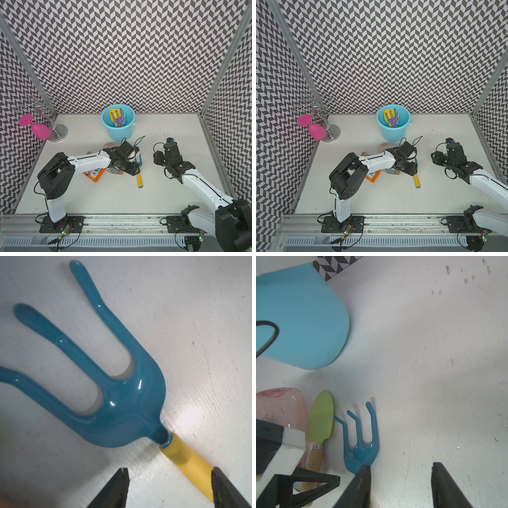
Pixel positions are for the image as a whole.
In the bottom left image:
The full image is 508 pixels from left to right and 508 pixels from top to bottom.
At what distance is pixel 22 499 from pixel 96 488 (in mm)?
43

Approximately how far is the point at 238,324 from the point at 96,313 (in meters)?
0.13

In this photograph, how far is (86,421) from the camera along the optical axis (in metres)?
0.10

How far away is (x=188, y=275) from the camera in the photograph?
0.11 metres

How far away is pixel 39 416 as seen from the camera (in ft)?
0.34

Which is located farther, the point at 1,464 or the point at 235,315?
the point at 235,315

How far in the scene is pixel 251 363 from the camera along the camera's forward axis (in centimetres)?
12.7

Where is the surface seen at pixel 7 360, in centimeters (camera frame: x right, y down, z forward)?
(-6.5, -1.1, 10.1)

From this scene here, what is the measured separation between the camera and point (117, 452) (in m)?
0.11

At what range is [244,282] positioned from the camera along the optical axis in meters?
0.12

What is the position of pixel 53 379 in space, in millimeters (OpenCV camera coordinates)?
(-44, -1, 104)

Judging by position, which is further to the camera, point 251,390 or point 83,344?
point 251,390

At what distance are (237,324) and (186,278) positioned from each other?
6.6 cm

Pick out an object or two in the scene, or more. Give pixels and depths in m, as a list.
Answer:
- handle [190, 463]: 0.102 m

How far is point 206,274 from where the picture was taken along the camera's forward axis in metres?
0.12

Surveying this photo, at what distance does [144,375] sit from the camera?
106 millimetres

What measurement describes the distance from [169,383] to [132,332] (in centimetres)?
4.7
